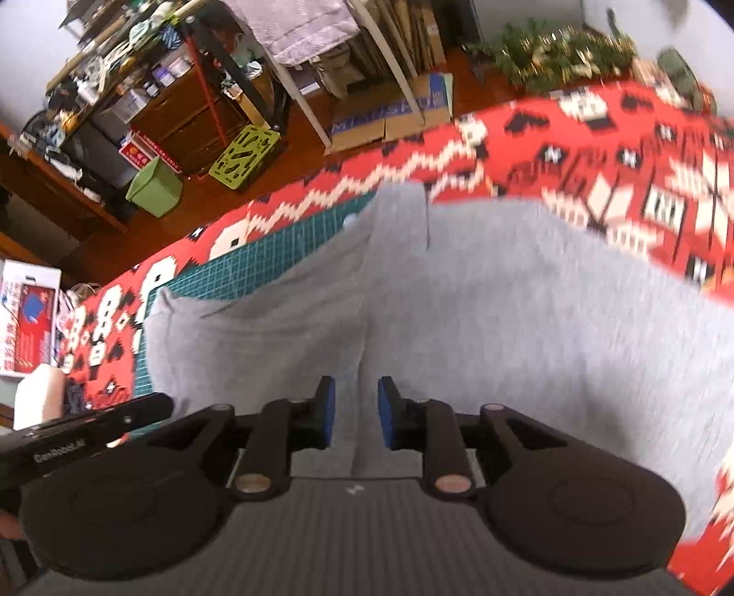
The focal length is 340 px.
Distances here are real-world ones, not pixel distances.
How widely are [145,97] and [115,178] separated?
101.5 centimetres

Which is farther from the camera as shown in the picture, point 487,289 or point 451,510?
point 487,289

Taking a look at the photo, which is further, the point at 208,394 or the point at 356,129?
the point at 356,129

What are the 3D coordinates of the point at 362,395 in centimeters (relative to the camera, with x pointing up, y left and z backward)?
(-5.3, -0.5, -18.7)

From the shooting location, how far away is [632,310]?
0.143 metres

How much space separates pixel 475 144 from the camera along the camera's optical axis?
0.814ft

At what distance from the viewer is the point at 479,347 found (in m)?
0.175

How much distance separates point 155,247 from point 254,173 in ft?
2.145

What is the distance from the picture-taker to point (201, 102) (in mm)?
1238

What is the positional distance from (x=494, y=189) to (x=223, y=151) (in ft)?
5.287

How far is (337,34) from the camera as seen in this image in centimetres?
69.6

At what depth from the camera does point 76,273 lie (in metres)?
1.958

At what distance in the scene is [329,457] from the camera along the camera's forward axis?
0.179 metres

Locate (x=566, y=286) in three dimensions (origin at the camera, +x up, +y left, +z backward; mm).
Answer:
(8, -120, -164)

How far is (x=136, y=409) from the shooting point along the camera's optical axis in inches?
7.18

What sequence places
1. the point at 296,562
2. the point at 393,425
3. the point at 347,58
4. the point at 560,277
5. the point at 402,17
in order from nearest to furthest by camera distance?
the point at 296,562 → the point at 393,425 → the point at 560,277 → the point at 402,17 → the point at 347,58

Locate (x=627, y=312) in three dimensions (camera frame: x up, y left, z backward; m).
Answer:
(-0.007, -0.153, -0.144)

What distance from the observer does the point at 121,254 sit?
1631 mm

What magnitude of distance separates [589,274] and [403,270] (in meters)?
0.116

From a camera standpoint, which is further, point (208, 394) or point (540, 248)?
point (208, 394)

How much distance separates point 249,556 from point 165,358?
10.98 inches

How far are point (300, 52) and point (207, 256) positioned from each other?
29.29 inches

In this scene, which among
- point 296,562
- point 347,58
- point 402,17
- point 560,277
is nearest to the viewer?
point 296,562
